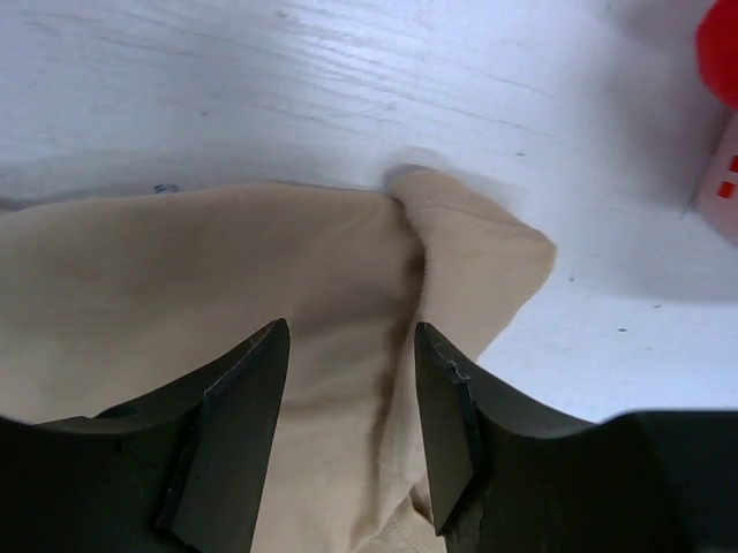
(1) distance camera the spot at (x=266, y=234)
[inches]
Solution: Somewhere near 6in.
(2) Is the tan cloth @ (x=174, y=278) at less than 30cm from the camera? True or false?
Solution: true
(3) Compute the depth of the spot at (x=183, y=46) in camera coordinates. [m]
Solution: Looks like 0.13m.
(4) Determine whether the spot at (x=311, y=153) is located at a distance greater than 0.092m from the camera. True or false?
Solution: true
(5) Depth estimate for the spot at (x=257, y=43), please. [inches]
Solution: It's about 5in away.
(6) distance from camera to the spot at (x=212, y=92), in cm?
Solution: It's about 14cm away.
